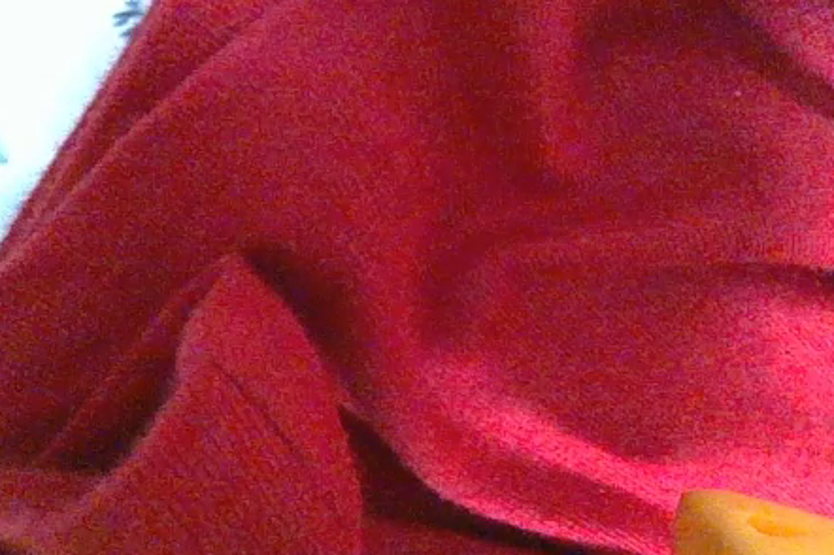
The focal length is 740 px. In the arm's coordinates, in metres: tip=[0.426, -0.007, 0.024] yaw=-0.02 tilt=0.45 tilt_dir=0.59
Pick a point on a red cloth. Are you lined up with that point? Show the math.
Red cloth: at (438, 255)
Where the gripper would land: (439, 509)
Offset right in the picture ≈ 0.001 m
Offset up in the picture ≈ 0.034 m
Picture right, in the arm's axes = (cos(yaw), sin(yaw)) = (cos(-0.02), sin(-0.02)) = (1.000, -0.020)
Picture up, in the arm's axes = (-sin(yaw), cos(yaw)) = (0.020, 1.000)
Move = offset right × picture right + offset up × picture up = 0.001 × (1.000, -0.020) + 0.034 × (0.020, 1.000) = (0.002, 0.034) m
Target = tip + move = (0.426, -0.007) + (0.002, 0.034) = (0.428, 0.027) m
Length of the move = √(0.002² + 0.034²) = 0.034 m
Lined up (within 0.02 m)? 0.034 ≥ 0.02, so no
